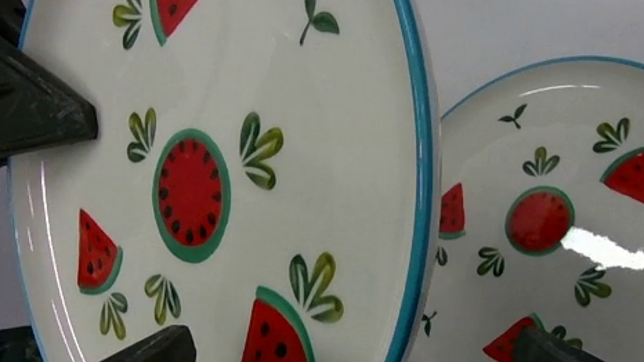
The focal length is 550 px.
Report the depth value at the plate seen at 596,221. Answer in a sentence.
The camera's distance to the plate seen at 596,221 comes out to 28.2cm.
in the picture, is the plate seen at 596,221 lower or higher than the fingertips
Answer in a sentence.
In the picture, the plate seen at 596,221 appears higher than the fingertips.
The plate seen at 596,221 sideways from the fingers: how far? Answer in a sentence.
The left-right offset of the plate seen at 596,221 with respect to the end effector is 12.7cm right.
